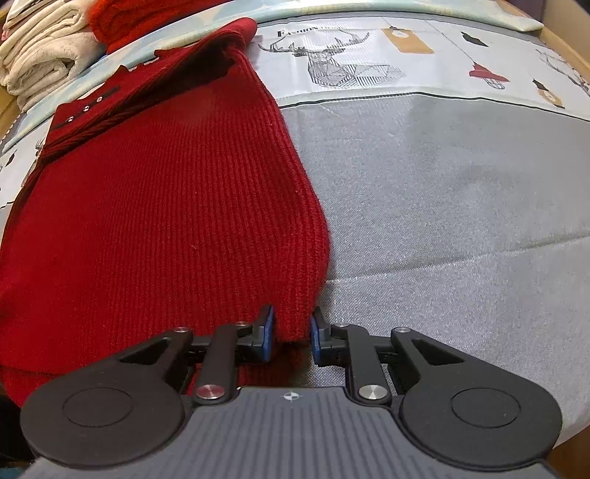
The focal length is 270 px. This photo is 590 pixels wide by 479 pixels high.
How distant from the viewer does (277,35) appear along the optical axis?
15.26 inches

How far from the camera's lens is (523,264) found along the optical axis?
16.2cm

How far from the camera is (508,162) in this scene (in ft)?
0.668

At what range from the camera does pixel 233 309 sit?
159 mm

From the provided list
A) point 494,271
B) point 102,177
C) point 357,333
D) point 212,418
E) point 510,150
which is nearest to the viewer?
point 212,418

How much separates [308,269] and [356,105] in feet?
0.686

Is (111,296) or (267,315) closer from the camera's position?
(267,315)

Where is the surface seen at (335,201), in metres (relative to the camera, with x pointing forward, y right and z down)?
(0.213, 0.034, -0.037)

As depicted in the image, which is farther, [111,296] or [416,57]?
[416,57]

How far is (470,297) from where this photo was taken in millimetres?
162

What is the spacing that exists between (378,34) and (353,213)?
37.9cm

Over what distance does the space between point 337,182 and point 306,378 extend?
5.99 inches

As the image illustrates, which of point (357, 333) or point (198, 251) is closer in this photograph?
point (357, 333)

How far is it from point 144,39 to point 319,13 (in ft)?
1.773

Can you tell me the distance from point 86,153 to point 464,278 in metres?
0.474

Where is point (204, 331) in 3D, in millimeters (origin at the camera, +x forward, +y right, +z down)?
(155, -53, 50)

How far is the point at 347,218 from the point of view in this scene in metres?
0.204

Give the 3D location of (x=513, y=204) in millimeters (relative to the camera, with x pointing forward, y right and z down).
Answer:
(185, 197, -39)

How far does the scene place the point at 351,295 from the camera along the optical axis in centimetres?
17.8

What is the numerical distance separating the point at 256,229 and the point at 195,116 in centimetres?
18.3

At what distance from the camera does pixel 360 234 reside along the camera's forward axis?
0.647 feet

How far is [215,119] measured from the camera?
268 millimetres

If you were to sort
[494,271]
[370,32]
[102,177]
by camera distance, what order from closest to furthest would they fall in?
[494,271], [102,177], [370,32]
